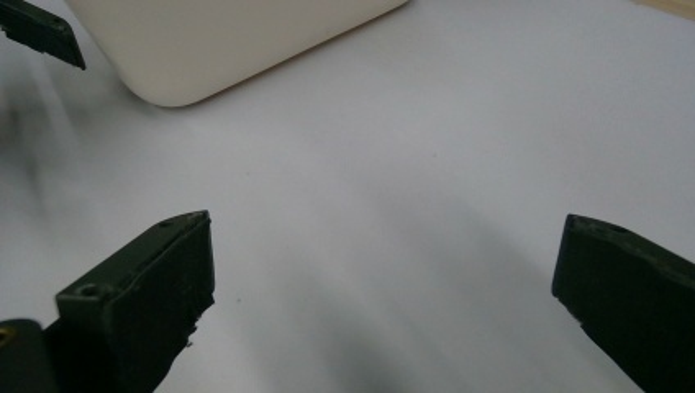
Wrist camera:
camera-to-bin at <228, 41> distance - 21 cm
est. distance point <566, 200> to the bin at <228, 41> - 21 cm
point <243, 289> → point <641, 27> length - 33 cm
